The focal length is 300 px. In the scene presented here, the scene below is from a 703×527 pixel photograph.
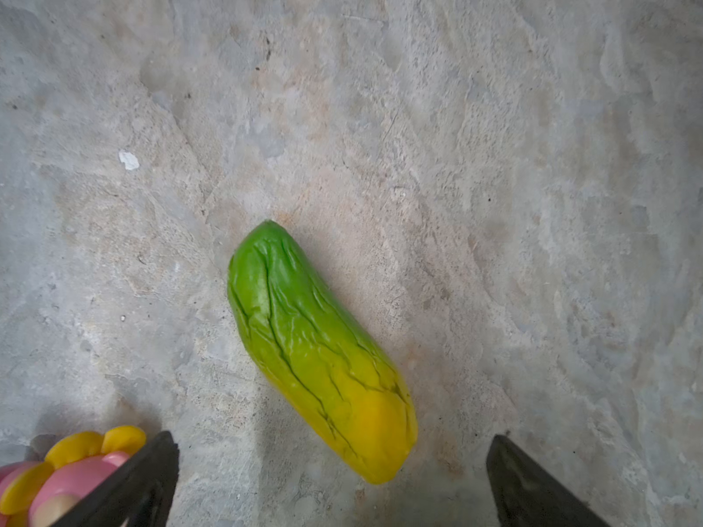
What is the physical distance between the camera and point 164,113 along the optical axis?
14.1 cm

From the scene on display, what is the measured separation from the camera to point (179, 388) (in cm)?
13.8

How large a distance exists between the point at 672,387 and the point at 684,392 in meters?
0.015

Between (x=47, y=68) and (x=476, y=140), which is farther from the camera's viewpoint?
(x=476, y=140)

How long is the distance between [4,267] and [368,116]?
18.4 cm

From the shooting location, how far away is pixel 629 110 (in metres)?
0.227

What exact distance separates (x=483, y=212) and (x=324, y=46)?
12.8 centimetres

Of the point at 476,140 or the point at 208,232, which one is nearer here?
the point at 208,232

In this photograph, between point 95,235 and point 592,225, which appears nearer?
point 95,235

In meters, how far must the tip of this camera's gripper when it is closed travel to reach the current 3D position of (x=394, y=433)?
0.045

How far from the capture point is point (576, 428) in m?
0.209

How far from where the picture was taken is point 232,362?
0.145 meters

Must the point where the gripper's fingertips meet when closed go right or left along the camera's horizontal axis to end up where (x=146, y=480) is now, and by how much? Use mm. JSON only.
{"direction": "left", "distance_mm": 47}

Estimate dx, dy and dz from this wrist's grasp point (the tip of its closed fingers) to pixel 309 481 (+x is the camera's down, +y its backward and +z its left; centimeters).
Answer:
(5.6, -6.4, 1.7)

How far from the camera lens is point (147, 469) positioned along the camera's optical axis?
7.2 cm

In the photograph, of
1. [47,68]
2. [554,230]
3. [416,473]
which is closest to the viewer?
[47,68]

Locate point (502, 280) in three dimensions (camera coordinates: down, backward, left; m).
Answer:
(0.011, -0.194, -0.096)

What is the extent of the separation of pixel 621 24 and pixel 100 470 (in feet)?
1.258

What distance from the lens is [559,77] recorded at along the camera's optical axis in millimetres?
210

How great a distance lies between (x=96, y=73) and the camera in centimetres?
13.4

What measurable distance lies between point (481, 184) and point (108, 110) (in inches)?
7.92

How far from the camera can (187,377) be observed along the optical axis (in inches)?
5.48

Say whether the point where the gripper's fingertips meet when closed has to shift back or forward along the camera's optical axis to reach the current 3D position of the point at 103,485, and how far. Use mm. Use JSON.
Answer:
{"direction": "back", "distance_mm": 26}

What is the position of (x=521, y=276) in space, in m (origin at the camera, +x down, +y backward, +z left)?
(0.009, -0.198, -0.110)

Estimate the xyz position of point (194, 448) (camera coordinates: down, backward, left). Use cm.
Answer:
(8.7, -13.9, 7.8)

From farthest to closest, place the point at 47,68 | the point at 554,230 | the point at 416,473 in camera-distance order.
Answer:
the point at 554,230, the point at 416,473, the point at 47,68

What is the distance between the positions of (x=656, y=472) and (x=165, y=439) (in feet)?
1.120
